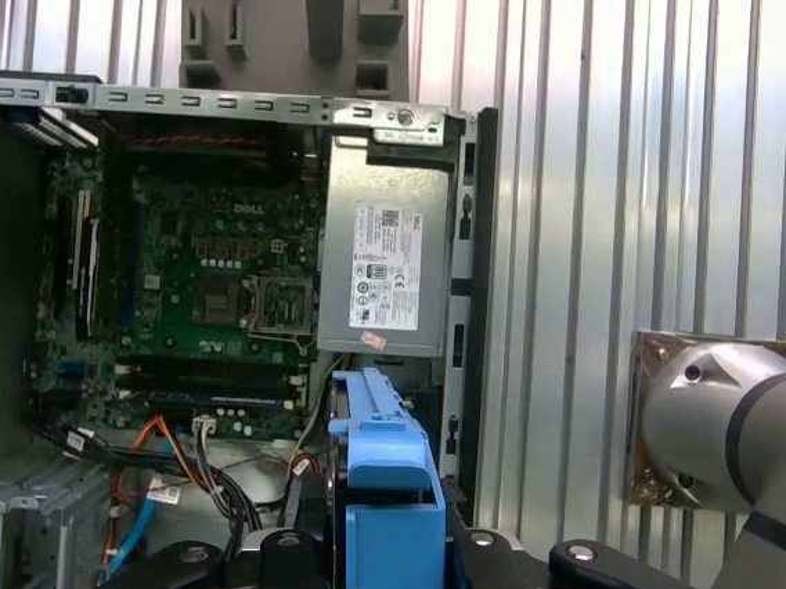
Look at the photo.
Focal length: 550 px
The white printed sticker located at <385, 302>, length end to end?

Tip to tip, the white printed sticker located at <385, 302> measures about 3.0 in.

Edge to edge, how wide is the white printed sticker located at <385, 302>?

Side to side, the width of the white printed sticker located at <385, 302> is about 1.6 in.

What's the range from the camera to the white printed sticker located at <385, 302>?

From the lens, the white printed sticker located at <385, 302> is about 13.6 in away.

